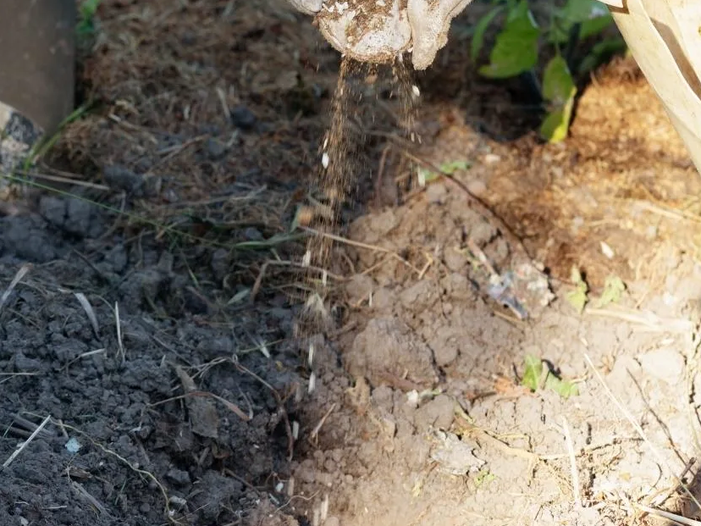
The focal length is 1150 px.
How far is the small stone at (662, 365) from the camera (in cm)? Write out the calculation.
Opposite edges: (640, 364), (685, 365)
Real span ~ 8.4 cm
Span in the image = sqrt((685 - 640)**2 + (365 - 364)**2) = 45 px
Depth = focal length * real span / span in the image = 1150 * 8.4 / 45 = 214.7 cm
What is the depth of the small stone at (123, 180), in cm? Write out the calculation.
Opposite edges: (102, 171), (144, 188)
Real span ~ 9.5 cm
Span in the image = sqrt((144 - 102)**2 + (188 - 171)**2) = 45 px
Depth = focal length * real span / span in the image = 1150 * 9.5 / 45 = 242.8 cm
